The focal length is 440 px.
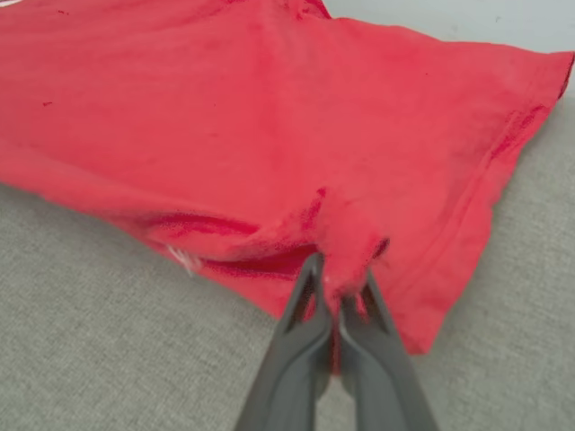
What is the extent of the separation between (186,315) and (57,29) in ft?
0.872

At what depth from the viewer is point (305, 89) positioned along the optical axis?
26.8 cm

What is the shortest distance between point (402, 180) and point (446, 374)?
9.7 cm

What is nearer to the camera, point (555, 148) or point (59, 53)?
point (555, 148)

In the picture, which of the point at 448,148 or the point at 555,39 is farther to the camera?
the point at 555,39

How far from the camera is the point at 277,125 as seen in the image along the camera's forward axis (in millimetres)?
253

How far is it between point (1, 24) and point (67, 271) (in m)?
0.242

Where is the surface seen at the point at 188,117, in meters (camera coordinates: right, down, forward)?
(-0.058, -0.058, 0.265)

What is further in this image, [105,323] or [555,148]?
[555,148]

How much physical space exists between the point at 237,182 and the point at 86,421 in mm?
120

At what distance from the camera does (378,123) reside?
0.808 ft

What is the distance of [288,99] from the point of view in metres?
0.261

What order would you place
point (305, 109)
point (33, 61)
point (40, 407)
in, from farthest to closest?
point (33, 61) → point (305, 109) → point (40, 407)

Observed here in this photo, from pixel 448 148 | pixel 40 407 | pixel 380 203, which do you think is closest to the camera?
pixel 40 407

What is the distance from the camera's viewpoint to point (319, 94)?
0.873ft

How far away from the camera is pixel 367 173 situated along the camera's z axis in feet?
0.712

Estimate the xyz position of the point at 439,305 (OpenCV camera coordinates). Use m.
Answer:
(0.061, 0.036, 0.169)

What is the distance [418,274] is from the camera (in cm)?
17.4

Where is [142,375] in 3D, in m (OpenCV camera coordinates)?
(-0.056, 0.061, 0.170)

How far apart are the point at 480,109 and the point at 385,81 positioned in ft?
0.203

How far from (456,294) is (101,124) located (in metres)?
0.214

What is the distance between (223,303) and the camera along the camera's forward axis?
18.5 cm

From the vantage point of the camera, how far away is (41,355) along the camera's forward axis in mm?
179
